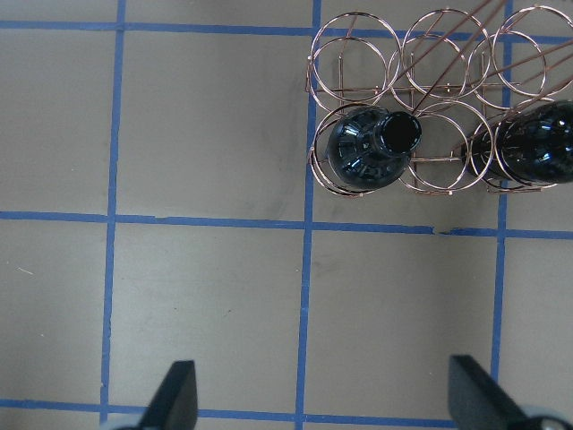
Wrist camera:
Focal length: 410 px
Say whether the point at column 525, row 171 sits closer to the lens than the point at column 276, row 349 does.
yes
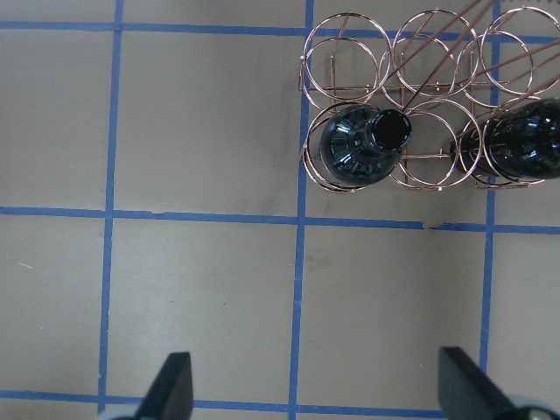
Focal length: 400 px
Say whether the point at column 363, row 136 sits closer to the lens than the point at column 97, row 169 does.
yes
